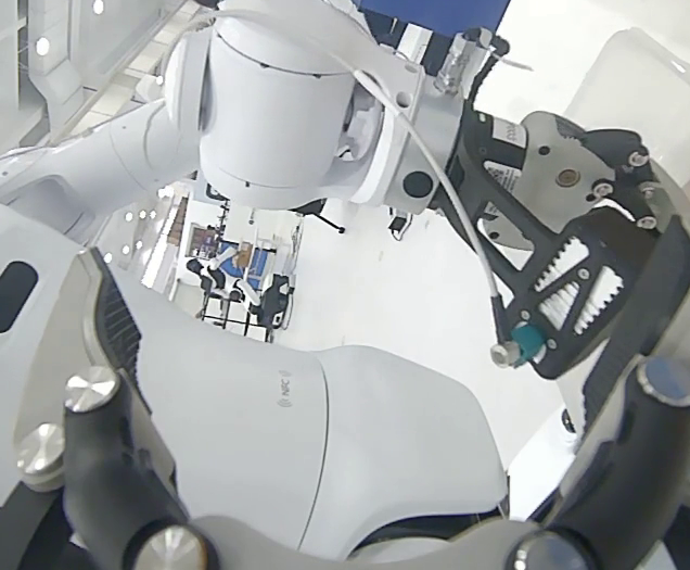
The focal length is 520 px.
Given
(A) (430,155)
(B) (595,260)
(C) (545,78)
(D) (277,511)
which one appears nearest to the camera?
(B) (595,260)

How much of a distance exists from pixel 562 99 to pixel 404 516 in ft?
1.461

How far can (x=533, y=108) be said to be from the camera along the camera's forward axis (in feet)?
1.932

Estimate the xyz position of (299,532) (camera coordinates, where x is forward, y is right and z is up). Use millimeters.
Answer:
(440, -32, -198)

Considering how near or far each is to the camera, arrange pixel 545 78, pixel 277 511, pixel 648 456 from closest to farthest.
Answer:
pixel 648 456
pixel 277 511
pixel 545 78

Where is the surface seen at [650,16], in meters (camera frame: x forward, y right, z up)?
(0.436, 0.283, 0.244)

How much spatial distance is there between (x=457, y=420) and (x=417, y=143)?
1.135 feet

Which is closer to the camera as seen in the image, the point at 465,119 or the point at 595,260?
the point at 595,260

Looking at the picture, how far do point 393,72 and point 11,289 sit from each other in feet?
1.053

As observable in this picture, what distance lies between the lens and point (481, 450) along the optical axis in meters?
0.526

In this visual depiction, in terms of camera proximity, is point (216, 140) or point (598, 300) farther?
point (216, 140)

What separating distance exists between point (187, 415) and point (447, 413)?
245 millimetres

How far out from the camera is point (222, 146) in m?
0.266

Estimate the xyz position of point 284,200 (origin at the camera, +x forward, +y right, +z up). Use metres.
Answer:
(0.288, -0.030, 0.048)

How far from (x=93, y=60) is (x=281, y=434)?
21.267ft

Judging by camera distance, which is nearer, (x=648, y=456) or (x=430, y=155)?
(x=648, y=456)

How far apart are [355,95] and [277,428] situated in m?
0.301

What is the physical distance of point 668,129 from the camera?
0.401 metres

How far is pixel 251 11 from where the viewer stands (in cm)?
22.6

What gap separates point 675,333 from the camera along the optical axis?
0.081 meters

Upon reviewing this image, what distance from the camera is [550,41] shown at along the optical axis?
576mm

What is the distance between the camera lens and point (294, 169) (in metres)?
0.272

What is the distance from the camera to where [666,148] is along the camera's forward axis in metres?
0.401
